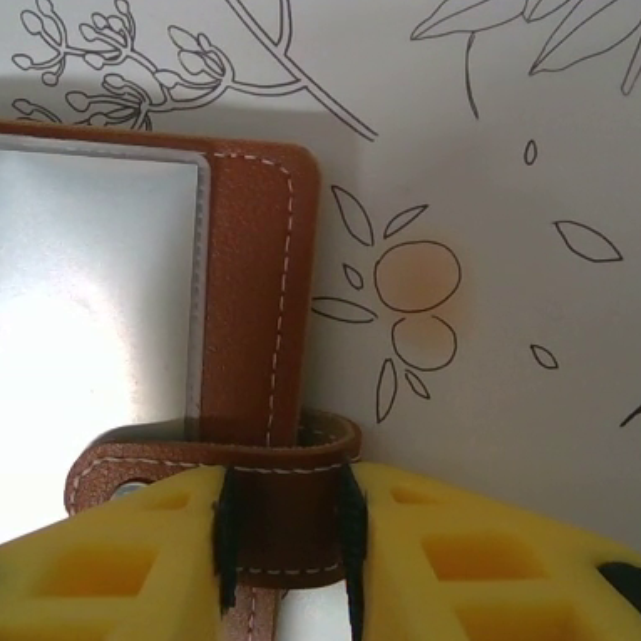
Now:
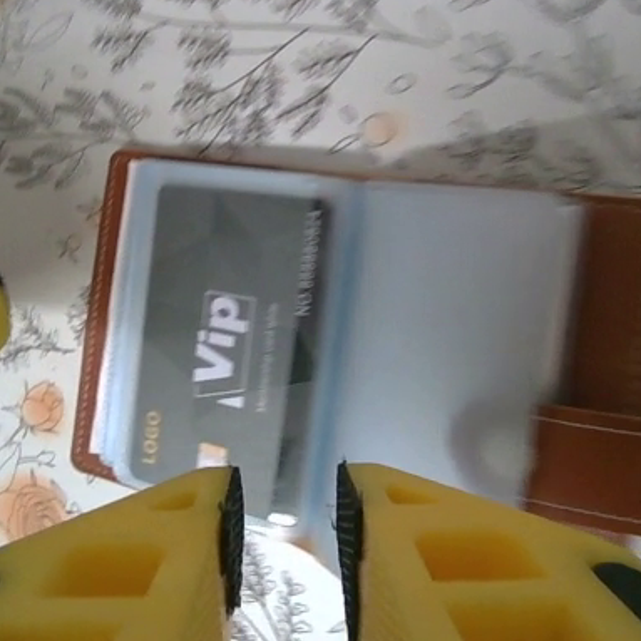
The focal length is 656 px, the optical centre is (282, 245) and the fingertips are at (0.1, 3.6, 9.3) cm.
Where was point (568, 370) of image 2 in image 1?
[198, 392]
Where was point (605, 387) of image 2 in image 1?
[240, 405]
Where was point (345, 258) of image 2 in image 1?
out of view
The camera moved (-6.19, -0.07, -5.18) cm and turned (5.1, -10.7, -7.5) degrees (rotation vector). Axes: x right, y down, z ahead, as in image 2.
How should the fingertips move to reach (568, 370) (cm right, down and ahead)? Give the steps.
Match in image 1: (198, 392)
Lens distortion: small
Without the rotation = (198, 392) rotated by (-5.1, 10.7, 7.5) degrees = (298, 449)
Parallax in x = 298 - 568 = -270 px
Pixels from centre = 298 - 282 = 16 px
Depth = (focal length · move right - pixels from centre · move ahead) / parallax = (656 · (-6.19) - 16 · (-5.18)) / (-270) = (-4060.64 - (-82.88)) / (-270) = -3977.76 / (-270) = 14.7 cm
Right of the camera = (x - centre x) · depth / focal length = (568 - 282) · 14.7 / 656 = 6.4 cm
Down from the camera = (y - centre y) · depth / focal length = (370 - 245) · 14.7 / 656 = 2.8 cm
Offset = (right, down, depth) - fingertips = (6.4, 2.8, 14.7) - (0.1, 3.6, 9.3) = (6.3, -0.8, 5.4) cm
Would closing now pinch that exact spot? no
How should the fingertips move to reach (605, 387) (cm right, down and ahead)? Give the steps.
Match in image 1: (240, 405)
Lens distortion: small
Without the rotation = (240, 405) rotated by (-5.1, 10.7, 7.5) degrees = (338, 470)
Parallax in x = 338 - 605 = -267 px
Pixels from centre = 338 - 282 = 56 px
Depth = (focal length · move right - pixels from centre · move ahead) / parallax = (656 · (-6.19) - 56 · (-5.18)) / (-267) = (-4060.64 - (-290.08)) / (-267) = -3770.56 / (-267) = 14.1 cm
Right of the camera = (x - centre x) · depth / focal length = (605 - 282) · 14.1 / 656 = 6.9 cm
Down from the camera = (y - centre y) · depth / focal length = (387 - 245) · 14.1 / 656 = 3.1 cm
Offset = (right, down, depth) - fingertips = (6.9, 3.1, 14.1) - (0.1, 3.6, 9.3) = (6.8, -0.5, 4.8) cm
Would closing now pinch that exact spot? no
